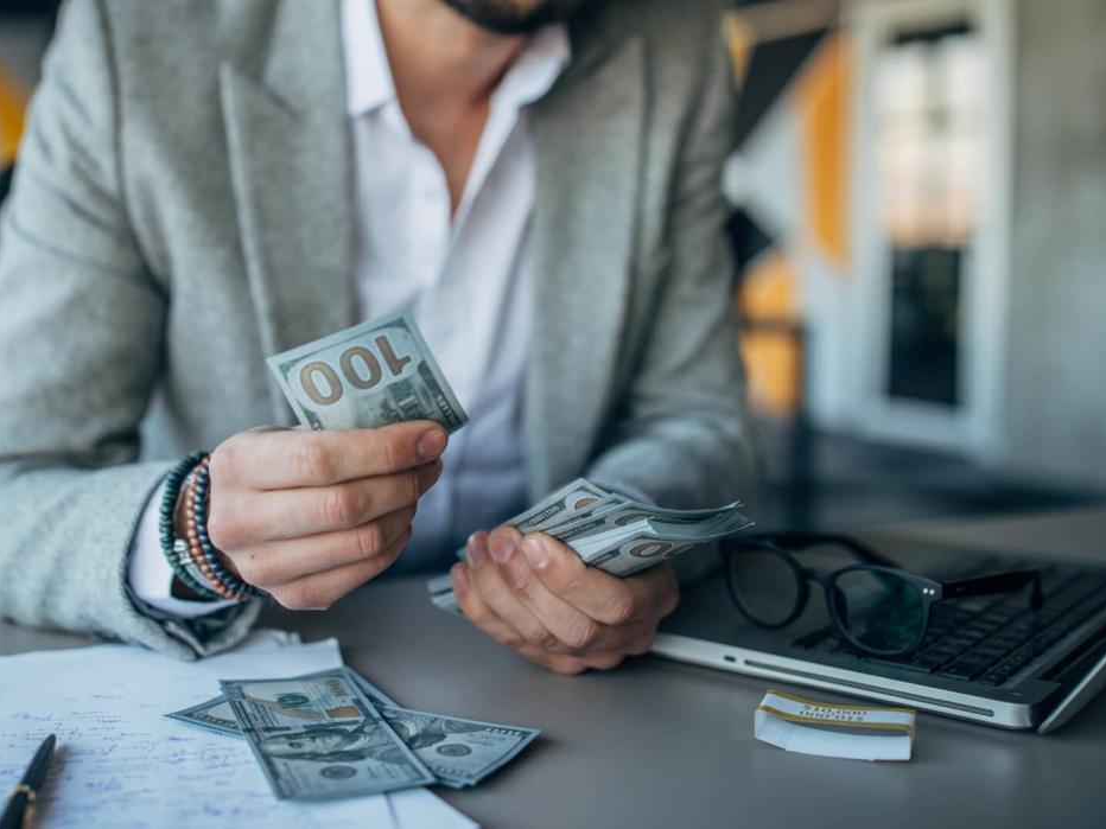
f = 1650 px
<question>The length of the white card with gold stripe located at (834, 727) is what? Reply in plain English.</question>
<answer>I'd put the white card with gold stripe located at (834, 727) at 78mm.</answer>
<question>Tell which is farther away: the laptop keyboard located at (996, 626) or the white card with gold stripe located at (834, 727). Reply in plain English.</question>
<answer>Looks like the laptop keyboard.</answer>
